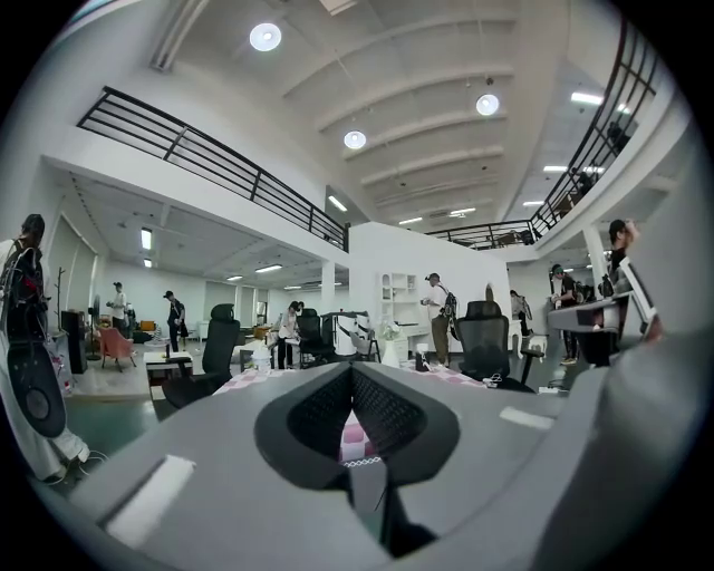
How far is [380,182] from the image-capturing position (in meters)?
5.35

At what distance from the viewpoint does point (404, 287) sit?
3.46 metres

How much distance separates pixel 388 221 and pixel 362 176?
1.94m

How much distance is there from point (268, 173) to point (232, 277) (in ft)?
13.23

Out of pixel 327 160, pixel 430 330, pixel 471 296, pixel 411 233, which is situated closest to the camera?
pixel 471 296

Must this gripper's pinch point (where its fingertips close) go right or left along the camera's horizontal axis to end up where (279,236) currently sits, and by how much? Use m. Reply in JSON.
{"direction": "left", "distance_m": 1.236}

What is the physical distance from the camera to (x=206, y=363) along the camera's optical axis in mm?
1154

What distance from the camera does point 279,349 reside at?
3.13 meters

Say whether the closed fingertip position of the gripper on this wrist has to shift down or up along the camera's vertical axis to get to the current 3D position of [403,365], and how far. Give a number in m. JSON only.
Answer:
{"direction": "down", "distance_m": 0.476}

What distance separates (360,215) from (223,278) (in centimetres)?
544.6

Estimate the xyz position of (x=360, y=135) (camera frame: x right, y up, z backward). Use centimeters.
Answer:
(24.1, 337.3, -310.4)

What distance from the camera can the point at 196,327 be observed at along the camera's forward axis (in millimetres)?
4447

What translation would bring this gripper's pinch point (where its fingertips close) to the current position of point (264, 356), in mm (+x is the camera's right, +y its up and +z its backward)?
(-474, -349, -707)

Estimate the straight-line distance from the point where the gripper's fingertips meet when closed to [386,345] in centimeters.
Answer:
84.4

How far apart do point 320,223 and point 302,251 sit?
111.9 centimetres

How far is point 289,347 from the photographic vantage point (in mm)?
3236

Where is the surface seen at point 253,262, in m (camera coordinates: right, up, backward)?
(-2.714, 0.568, -4.333)

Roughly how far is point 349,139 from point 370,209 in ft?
9.74

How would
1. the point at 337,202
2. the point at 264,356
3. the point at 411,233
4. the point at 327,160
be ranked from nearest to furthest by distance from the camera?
the point at 264,356
the point at 411,233
the point at 327,160
the point at 337,202

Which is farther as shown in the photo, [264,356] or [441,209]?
[441,209]

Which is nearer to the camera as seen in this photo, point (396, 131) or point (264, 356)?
point (264, 356)

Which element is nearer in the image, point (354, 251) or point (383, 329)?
point (383, 329)

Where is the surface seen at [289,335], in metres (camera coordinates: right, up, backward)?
(-1.251, -1.079, -3.258)

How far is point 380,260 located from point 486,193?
503.5 centimetres

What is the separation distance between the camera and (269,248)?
3498 mm

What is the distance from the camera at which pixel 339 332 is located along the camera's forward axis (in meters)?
3.07

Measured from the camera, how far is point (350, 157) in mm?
4624
